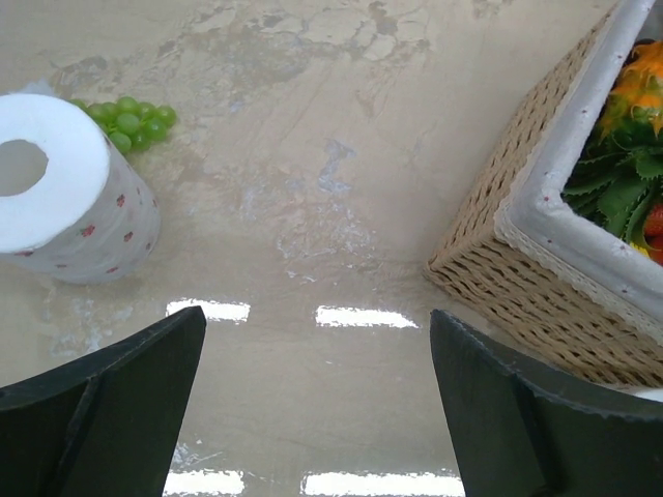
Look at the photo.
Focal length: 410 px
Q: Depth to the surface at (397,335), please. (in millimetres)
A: around 360 millimetres
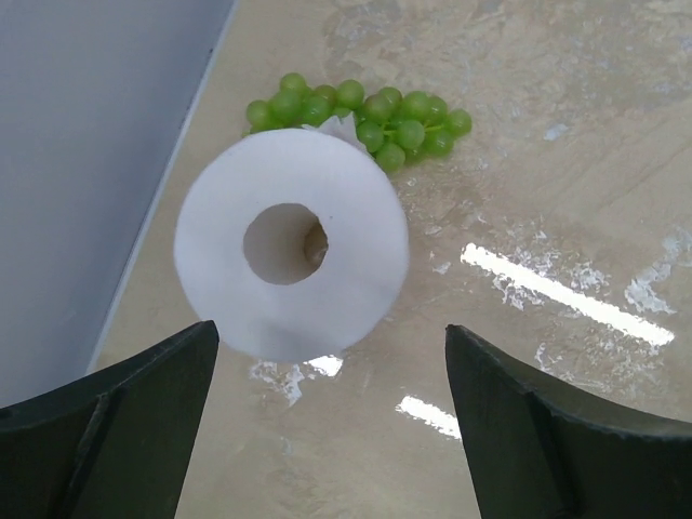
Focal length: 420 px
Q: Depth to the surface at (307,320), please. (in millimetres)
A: around 191 millimetres
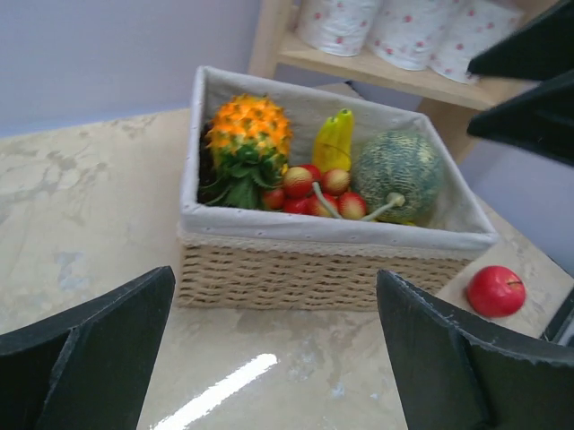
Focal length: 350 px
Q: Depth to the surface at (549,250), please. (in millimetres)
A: around 733 millimetres
